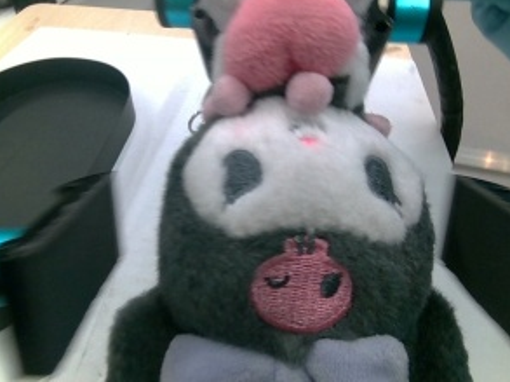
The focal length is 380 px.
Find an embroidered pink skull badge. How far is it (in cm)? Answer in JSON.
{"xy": [300, 281], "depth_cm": 6.5}
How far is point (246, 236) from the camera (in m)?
0.07
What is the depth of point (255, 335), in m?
0.07
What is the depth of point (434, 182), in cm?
31.8
